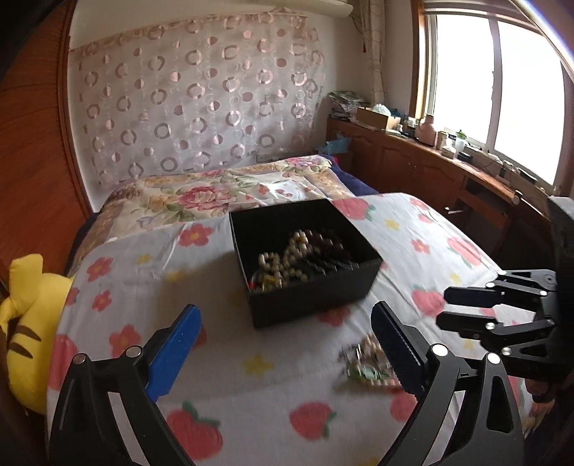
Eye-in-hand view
> In terms of depth, which comes first from the camera: the surface at <276, 406> or the surface at <340, 148>?
the surface at <276, 406>
> Estimate how far from the lens the surface at <388, 380> is.
around 15.1 cm
> Say the depth of the surface at <167, 83>.
around 124.7 cm
> From where this photo was taken, how far away is the surface at <255, 338>?
around 18.9 cm
> So how far is the surface at <167, 83> from the surface at <255, 338>?
around 199.0 cm
> How far back from the lens is the surface at <138, 89>?
around 115.3 cm
> Distance of the surface at <160, 86> from the lens?
around 123.3 cm
